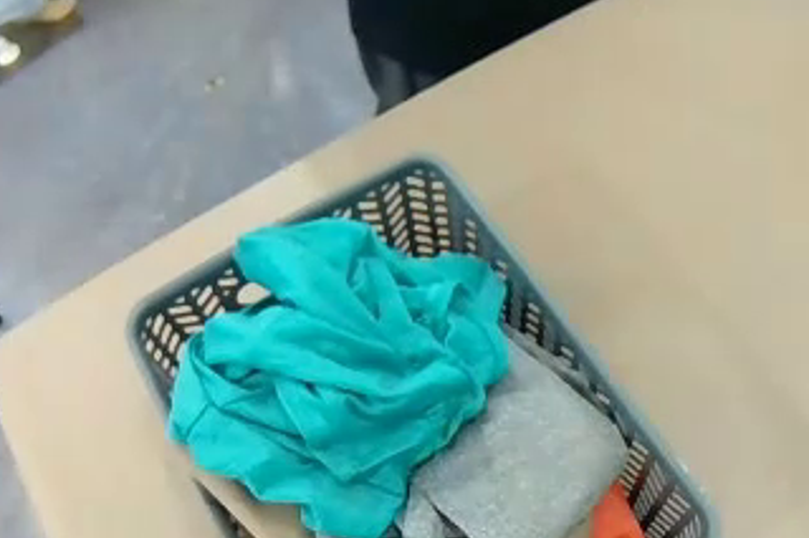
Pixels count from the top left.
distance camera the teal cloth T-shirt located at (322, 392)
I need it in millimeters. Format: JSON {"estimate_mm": 395}
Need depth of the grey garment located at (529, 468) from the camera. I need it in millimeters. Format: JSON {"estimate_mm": 435}
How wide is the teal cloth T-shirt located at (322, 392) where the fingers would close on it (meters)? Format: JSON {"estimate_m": 0.117}
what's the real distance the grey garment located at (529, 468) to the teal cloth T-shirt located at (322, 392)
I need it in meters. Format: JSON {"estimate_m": 0.110}
